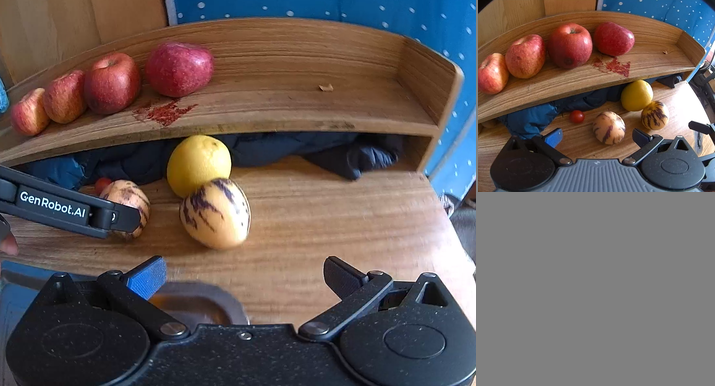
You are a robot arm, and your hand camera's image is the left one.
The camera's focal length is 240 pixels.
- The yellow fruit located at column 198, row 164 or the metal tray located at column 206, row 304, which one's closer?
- The metal tray
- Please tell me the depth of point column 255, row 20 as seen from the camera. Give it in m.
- ~0.212m
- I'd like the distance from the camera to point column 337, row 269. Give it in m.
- ~0.107m
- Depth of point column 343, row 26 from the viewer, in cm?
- ~20.7cm
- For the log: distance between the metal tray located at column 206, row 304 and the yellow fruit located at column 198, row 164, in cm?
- ~10.7cm
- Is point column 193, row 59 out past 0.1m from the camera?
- Yes
